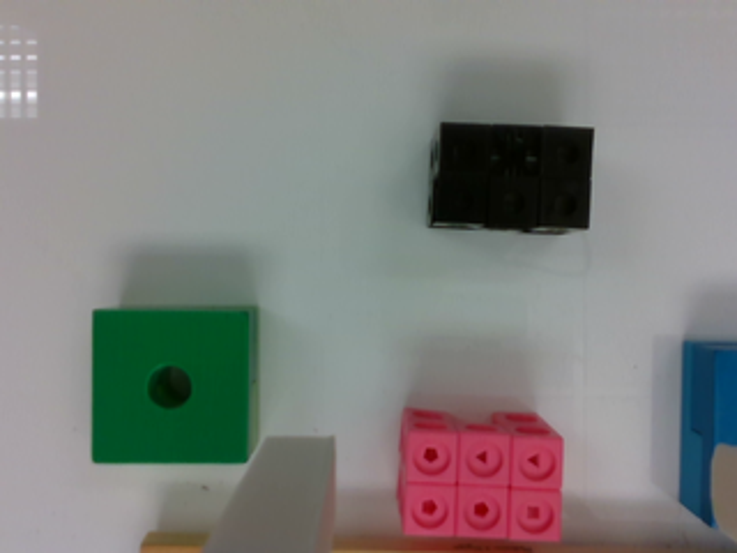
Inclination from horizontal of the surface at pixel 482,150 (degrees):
5
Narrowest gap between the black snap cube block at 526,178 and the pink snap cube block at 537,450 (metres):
0.07
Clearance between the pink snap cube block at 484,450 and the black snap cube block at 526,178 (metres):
0.07
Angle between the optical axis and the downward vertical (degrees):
1
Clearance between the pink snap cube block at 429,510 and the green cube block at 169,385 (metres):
0.06
